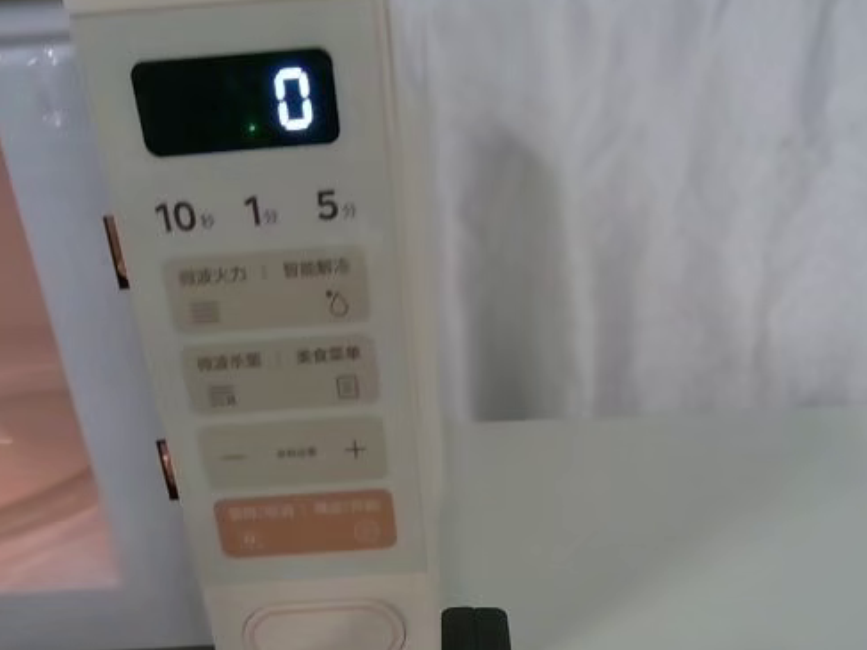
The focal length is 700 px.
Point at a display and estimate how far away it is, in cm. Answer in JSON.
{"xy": [235, 98], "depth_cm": 18.5}
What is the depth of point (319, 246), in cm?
20.1
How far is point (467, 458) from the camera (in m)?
0.454
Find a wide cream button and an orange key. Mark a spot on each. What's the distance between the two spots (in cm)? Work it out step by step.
Wide cream button: at (328, 633), depth ≈ 25.2 cm
Orange key: at (307, 522), depth ≈ 23.4 cm
Offset in the image plane ≈ 4.4 cm
Depth offset = 25.2 - 23.4 = 1.8 cm
Distance = √(offset in the image plane² + depth offset²) = √(4.4² + 1.8²) = 4.8 cm
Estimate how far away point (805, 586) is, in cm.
32.2
